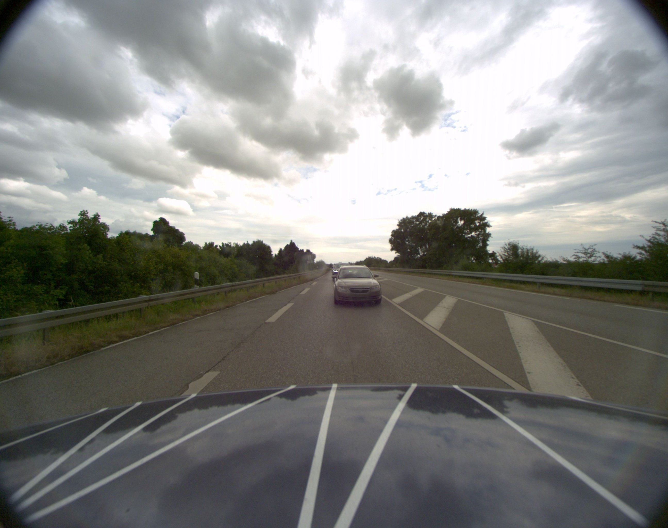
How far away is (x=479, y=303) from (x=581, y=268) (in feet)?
22.3

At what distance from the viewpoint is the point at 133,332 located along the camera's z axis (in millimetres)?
5710

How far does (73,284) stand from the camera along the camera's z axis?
12.6 meters

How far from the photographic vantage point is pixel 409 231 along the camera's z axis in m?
36.4

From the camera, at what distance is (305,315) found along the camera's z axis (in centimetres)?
767

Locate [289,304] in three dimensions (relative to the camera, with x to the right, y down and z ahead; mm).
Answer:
(-1892, 1582, 9696)

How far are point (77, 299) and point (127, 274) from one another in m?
2.82

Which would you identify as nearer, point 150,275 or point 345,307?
point 345,307

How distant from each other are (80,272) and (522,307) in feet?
70.3

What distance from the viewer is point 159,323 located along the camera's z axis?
6.69 meters

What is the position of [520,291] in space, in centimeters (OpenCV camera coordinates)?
(925, 127, 1171)

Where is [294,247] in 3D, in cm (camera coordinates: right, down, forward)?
(-915, -424, 5243)

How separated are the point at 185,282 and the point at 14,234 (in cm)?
881

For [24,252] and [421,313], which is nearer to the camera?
[421,313]

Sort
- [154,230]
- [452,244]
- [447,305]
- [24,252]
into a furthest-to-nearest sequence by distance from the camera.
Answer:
[452,244], [154,230], [24,252], [447,305]

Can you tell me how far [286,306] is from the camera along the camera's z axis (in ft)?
30.7

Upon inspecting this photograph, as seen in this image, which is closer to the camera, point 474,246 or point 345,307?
point 345,307

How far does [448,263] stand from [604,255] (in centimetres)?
1883

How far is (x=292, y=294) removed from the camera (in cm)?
1299

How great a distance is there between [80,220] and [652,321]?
2562cm

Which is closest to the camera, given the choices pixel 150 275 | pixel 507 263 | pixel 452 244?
pixel 507 263

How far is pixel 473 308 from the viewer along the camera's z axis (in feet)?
26.3

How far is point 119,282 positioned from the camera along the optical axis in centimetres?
1447
